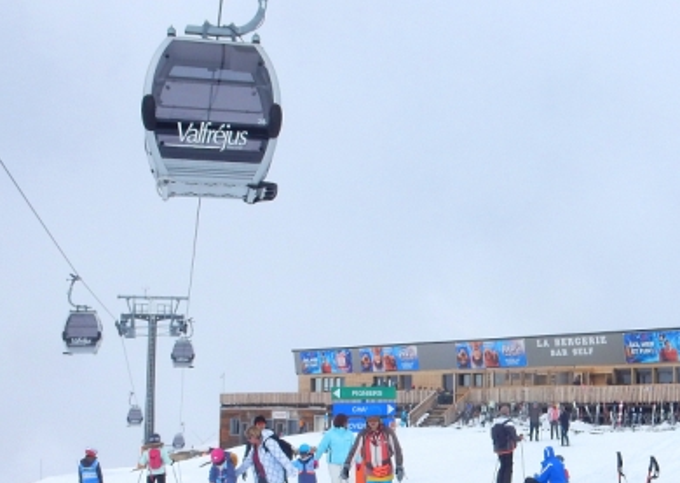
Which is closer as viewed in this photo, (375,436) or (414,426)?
(375,436)

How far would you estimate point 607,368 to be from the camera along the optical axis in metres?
48.1

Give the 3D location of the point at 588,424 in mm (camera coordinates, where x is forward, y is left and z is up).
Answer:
(40371, -12191, -8978)

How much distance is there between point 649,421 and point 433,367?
16.9 m

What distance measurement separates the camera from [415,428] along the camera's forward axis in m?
41.9

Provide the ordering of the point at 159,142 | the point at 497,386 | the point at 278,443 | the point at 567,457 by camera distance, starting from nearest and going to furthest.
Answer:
1. the point at 159,142
2. the point at 278,443
3. the point at 567,457
4. the point at 497,386

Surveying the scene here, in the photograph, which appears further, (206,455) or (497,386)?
(497,386)

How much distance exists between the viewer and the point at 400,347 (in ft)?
184

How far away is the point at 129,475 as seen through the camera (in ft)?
109

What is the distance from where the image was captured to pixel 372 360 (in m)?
56.9

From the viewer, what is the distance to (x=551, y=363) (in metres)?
49.9

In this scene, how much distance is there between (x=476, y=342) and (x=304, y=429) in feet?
40.3

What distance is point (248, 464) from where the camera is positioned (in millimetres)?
13038

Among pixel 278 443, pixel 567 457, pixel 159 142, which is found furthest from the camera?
pixel 567 457

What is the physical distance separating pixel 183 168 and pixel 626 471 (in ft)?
30.7

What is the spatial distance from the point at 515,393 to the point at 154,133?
39327mm

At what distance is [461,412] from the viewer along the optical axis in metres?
45.2

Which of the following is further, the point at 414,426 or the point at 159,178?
the point at 414,426

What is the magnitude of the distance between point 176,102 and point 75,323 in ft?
68.9

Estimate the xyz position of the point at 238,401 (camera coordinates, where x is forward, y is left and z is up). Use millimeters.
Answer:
(53240, 6602, -10356)

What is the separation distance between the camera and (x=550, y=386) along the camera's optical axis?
155 ft

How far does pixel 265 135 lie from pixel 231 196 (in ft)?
3.71

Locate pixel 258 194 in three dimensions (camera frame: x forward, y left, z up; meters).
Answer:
(11.35, 1.10, 0.63)
